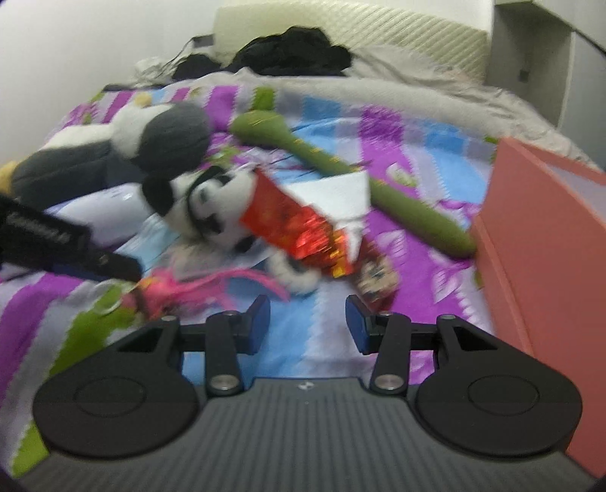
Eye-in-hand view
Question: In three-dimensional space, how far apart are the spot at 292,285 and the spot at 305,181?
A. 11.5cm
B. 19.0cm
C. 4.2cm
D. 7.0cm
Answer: B

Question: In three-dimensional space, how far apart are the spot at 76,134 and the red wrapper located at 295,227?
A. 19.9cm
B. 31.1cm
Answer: B

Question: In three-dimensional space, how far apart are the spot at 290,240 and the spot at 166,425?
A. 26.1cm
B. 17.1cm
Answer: B

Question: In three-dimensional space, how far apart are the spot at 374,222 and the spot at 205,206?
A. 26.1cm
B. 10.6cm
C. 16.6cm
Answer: C

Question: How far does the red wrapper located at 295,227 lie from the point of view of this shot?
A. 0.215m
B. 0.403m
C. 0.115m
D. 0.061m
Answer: A

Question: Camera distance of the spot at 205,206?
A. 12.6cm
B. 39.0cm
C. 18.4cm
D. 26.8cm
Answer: C

